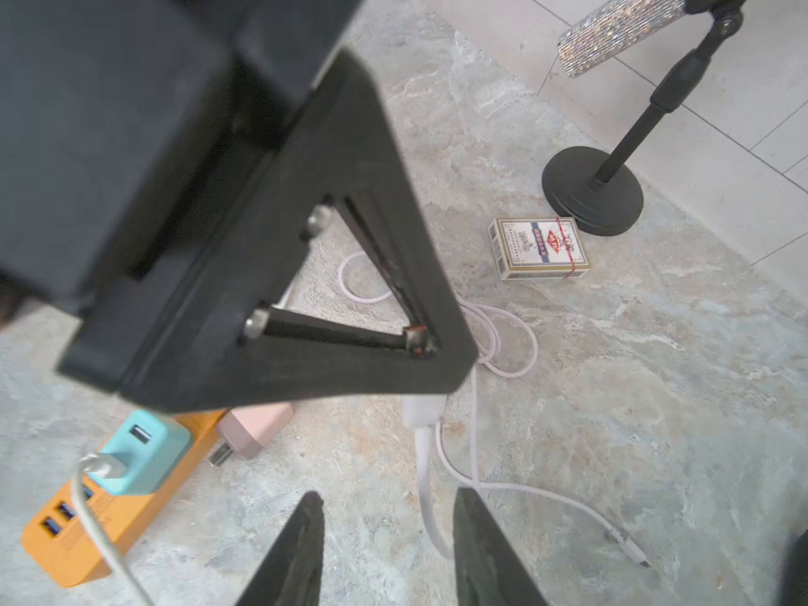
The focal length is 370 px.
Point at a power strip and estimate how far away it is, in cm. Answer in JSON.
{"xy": [58, 544], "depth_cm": 22.4}
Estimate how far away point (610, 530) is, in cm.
28.6
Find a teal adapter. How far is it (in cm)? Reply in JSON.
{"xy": [150, 442], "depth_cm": 21.3}
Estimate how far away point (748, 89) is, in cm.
36.2
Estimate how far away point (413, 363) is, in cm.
10.6
